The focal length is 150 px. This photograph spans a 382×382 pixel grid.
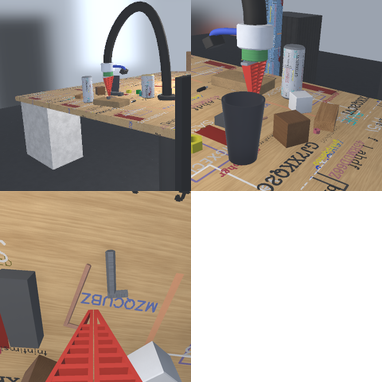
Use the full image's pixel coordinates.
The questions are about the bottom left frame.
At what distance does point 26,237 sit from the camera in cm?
13.2

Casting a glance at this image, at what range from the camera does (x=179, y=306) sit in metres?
0.16

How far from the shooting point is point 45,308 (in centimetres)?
16.9

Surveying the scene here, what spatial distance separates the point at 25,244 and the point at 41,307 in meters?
0.07

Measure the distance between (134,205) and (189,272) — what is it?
8.1 centimetres

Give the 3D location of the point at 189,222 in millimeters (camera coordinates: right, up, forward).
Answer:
(77, 52, 122)

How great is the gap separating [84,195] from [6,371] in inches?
10.10

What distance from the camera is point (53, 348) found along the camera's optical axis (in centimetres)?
20.1

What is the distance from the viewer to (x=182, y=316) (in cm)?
17.0

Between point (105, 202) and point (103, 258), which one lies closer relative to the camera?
point (105, 202)

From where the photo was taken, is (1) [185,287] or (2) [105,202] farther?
(1) [185,287]

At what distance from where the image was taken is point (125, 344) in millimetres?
195

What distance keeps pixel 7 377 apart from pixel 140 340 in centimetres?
20.9

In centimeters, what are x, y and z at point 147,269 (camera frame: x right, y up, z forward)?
(5.0, 1.6, 14.3)

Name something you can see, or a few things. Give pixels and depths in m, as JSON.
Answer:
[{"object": "block", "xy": [19, 306], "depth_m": 0.146}, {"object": "hex key", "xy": [112, 276], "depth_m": 0.140}]

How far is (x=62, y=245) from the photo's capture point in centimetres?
13.4

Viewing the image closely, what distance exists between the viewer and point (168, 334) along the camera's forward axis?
0.18m
